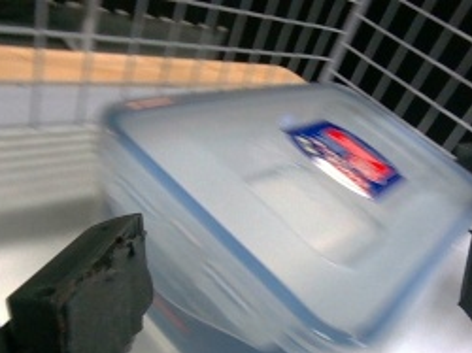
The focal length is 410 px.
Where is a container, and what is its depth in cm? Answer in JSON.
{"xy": [284, 227], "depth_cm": 13.7}
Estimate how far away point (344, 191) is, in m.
0.168
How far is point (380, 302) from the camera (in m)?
0.129
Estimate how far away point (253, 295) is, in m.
0.120
